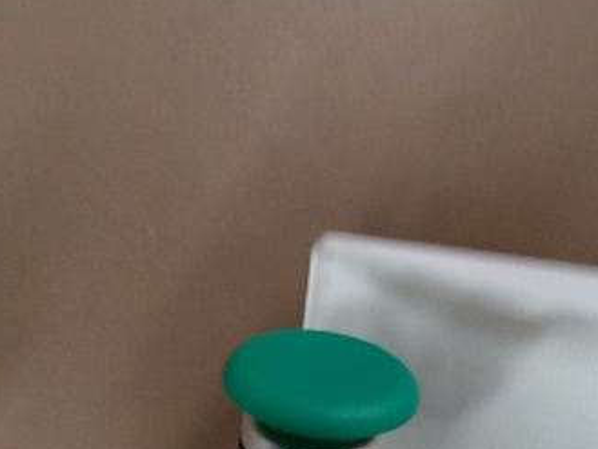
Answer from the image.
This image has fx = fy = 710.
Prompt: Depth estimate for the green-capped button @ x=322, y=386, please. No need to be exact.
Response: About 5 inches from the camera.

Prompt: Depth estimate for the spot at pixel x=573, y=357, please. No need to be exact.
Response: About 8 inches from the camera.

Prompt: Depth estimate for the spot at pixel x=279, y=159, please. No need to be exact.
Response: About 11 inches from the camera.

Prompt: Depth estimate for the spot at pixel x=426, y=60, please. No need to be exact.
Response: About 11 inches from the camera.

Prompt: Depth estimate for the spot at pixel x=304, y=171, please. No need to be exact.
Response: About 11 inches from the camera.

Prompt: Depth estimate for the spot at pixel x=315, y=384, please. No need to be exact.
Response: About 5 inches from the camera.

